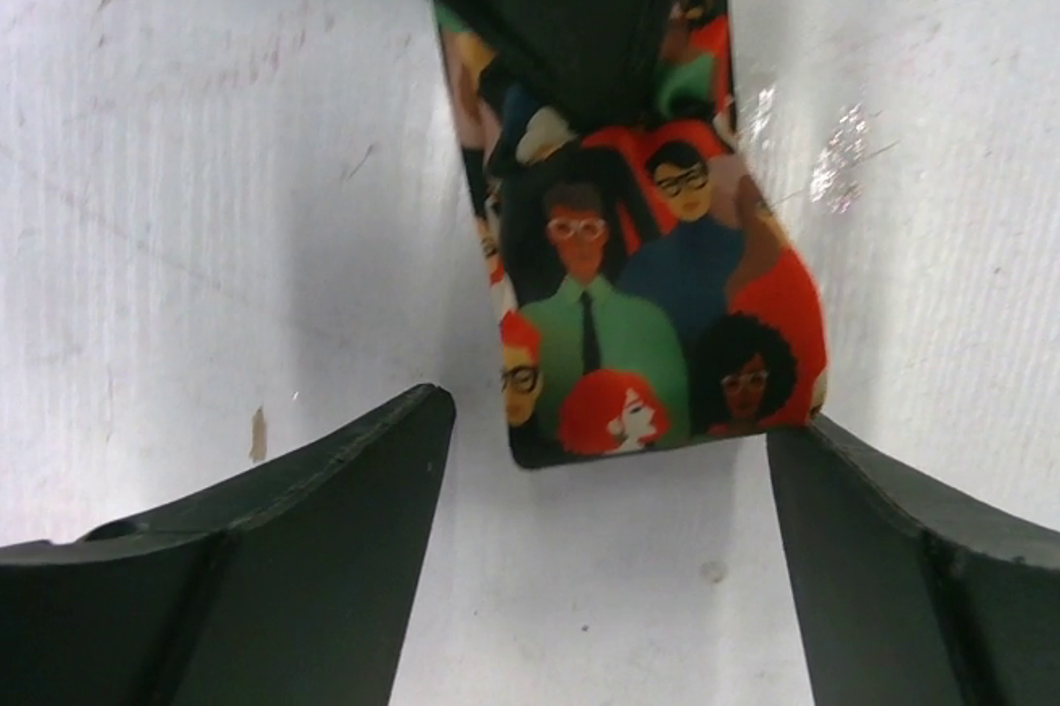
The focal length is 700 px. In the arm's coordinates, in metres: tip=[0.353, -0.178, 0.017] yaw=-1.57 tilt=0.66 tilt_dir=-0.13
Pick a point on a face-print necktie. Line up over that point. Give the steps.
Face-print necktie: pixel (588, 301)
Going straight down, the gripper lands at: (602, 391)
Offset right in the picture: about -0.004 m
Offset up in the picture: about 0.031 m
Picture right, in the arm's axes = (cos(yaw), sin(yaw)) = (cos(-1.57), sin(-1.57)) = (0.001, -1.000)
Picture up, in the arm's axes = (-sin(yaw), cos(yaw)) = (1.000, 0.001)
Move = offset right * picture right + offset up * picture up = -0.004 * (0.001, -1.000) + 0.031 * (1.000, 0.001) = (0.031, 0.004) m
New position = tip + move = (0.353, -0.178) + (0.031, 0.004) = (0.384, -0.174) m
Length of the move = sqrt(0.031^2 + 0.004^2) = 0.031 m
Lined up before the move (within 0.02 m)? 0.031 >= 0.02, so no
